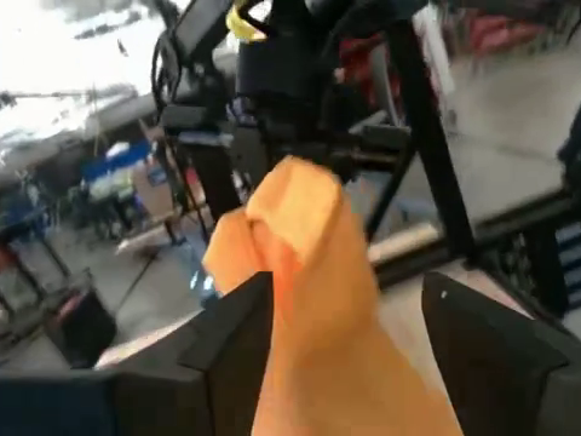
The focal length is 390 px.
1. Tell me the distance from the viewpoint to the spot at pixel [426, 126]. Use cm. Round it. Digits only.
58
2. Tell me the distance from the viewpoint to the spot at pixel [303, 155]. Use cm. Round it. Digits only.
30
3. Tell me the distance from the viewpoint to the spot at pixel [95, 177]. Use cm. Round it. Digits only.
390
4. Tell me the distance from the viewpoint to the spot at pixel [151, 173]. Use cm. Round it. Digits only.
241
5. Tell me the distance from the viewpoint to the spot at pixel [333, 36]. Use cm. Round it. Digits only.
28
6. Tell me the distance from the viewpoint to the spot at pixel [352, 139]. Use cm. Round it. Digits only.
30
